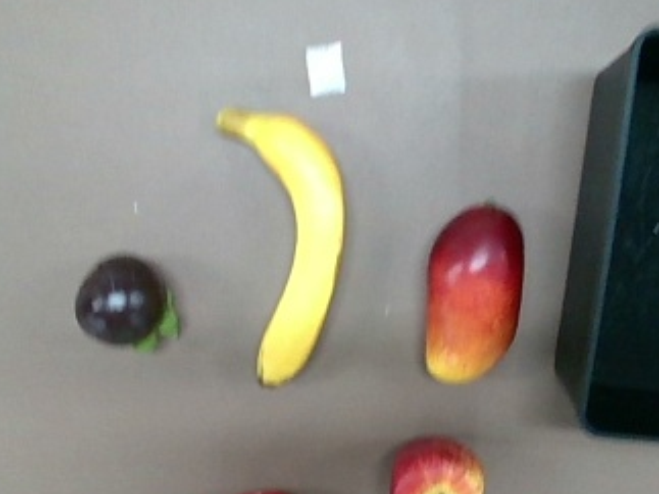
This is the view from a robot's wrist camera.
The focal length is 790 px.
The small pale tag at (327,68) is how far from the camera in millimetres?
Approx. 547 mm
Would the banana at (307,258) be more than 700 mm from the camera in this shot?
No
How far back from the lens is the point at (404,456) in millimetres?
Approx. 534 mm
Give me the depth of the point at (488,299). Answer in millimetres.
Approx. 503 mm
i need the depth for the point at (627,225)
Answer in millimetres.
Approx. 551 mm
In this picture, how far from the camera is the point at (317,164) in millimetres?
Approx. 519 mm
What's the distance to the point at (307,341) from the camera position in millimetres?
Approx. 536 mm
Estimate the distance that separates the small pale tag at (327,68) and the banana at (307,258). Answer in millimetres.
Approx. 131 mm
